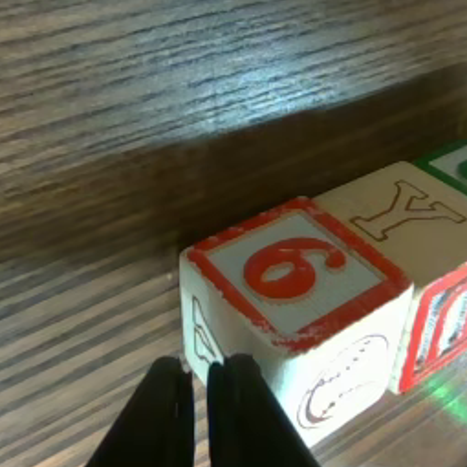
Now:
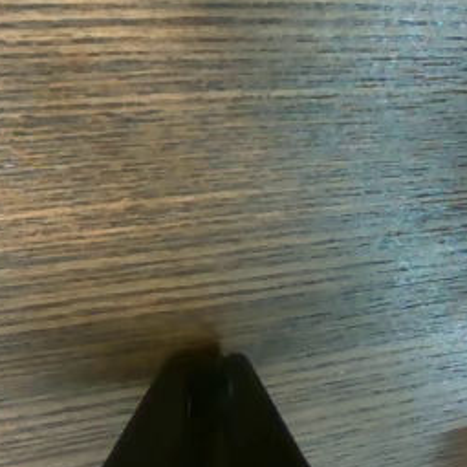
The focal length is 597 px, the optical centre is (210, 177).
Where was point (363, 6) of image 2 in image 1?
out of view
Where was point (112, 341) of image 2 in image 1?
out of view
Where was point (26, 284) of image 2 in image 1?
out of view
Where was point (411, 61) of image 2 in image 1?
out of view
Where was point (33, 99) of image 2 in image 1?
out of view
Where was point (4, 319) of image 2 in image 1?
out of view
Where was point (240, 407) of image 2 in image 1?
on the gripper
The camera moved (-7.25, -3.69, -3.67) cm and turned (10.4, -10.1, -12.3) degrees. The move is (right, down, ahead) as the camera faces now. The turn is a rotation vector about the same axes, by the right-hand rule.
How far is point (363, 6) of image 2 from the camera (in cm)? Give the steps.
In image 1: out of view, so can't triangulate
Depth by eye ≈ 7.9 cm
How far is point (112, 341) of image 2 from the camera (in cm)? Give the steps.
In image 1: out of view, so can't triangulate
Depth by eye ≈ 9.0 cm
